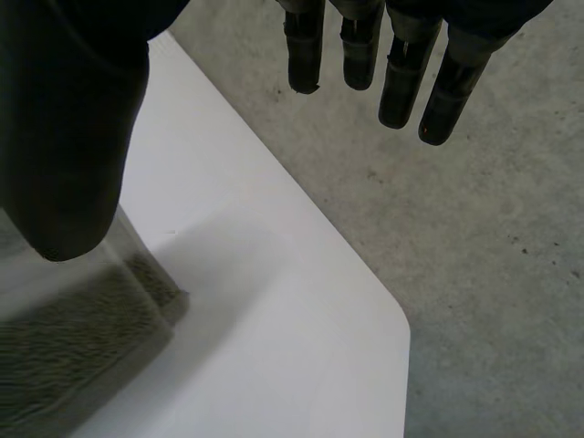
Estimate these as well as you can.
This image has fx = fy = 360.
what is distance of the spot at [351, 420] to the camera 381mm
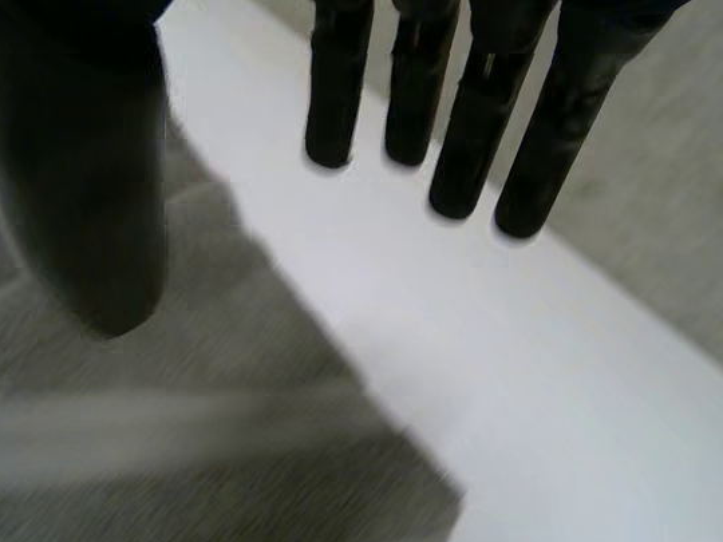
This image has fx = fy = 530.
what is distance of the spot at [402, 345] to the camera 455mm
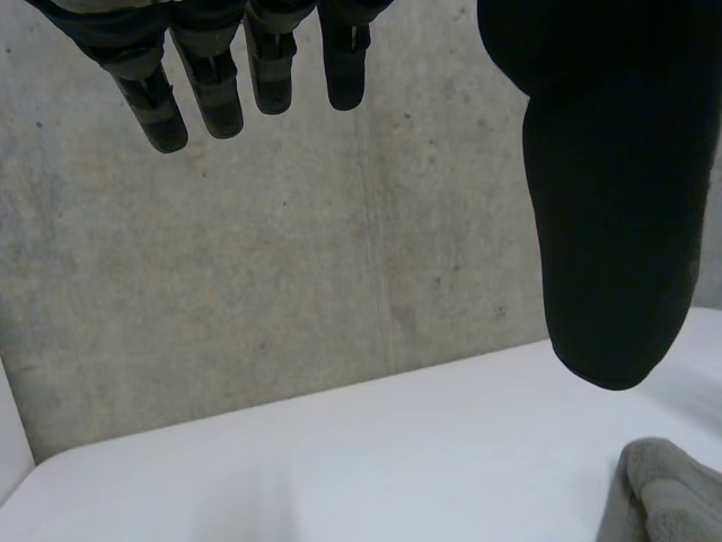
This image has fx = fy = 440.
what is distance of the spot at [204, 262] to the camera 670mm
